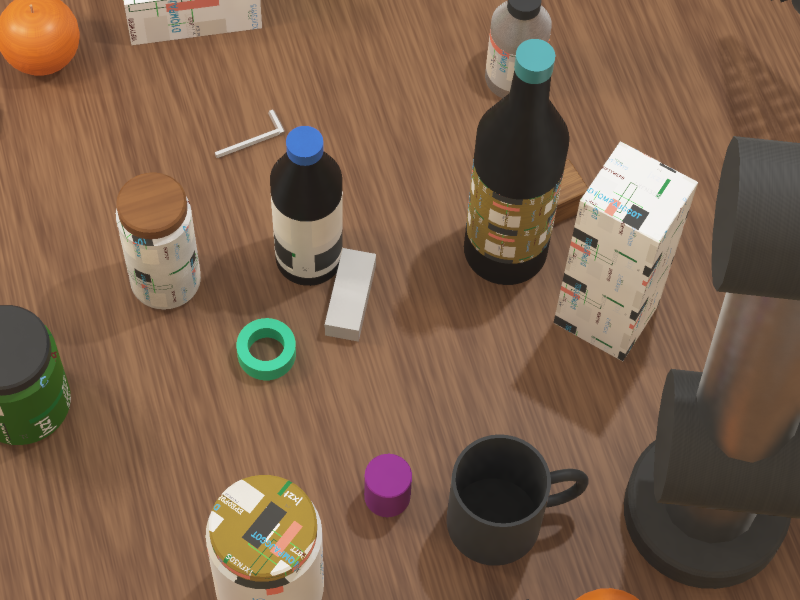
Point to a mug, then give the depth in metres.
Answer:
[503,496], 1.558 metres

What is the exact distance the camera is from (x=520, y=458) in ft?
4.965

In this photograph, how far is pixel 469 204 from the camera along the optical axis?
1.595 meters

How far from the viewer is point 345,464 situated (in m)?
1.572

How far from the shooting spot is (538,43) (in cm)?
141.2

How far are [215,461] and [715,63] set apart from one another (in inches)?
24.36

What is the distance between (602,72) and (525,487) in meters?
0.439

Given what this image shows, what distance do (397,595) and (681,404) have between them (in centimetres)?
30.0

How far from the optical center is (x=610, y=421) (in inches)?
62.87

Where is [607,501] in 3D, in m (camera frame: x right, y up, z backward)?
(0.175, -0.170, -1.563)

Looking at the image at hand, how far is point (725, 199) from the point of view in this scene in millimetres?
1234

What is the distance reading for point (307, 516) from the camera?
1395 millimetres

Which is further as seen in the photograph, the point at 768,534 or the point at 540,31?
the point at 540,31

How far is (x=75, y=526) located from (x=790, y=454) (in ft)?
1.930

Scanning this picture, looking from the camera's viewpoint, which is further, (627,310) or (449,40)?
(449,40)

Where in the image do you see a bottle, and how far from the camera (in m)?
(507, 37), 1.669 m

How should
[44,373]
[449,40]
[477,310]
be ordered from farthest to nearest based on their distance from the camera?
[449,40]
[477,310]
[44,373]

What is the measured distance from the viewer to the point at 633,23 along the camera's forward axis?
179.2cm

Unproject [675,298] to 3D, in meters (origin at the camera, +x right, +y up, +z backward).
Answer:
(0.246, 0.001, -1.654)
